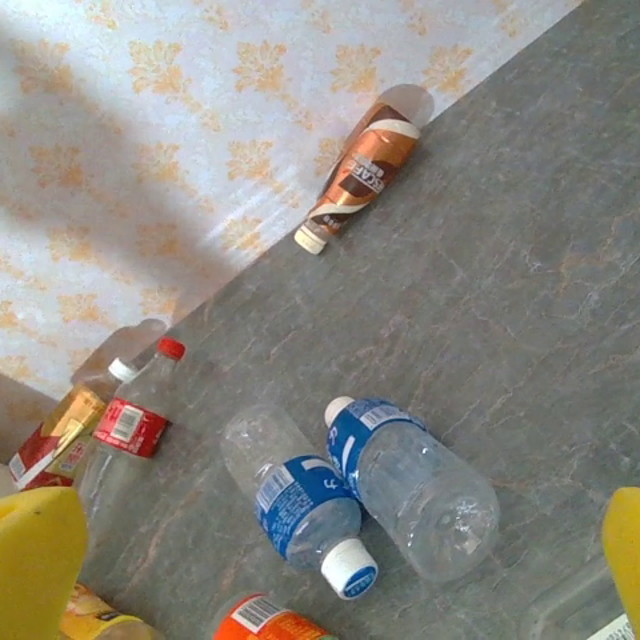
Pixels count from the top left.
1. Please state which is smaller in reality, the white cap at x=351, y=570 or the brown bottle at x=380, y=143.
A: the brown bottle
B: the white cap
B
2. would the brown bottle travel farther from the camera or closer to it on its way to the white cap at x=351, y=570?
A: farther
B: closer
B
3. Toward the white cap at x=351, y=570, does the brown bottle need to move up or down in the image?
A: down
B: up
A
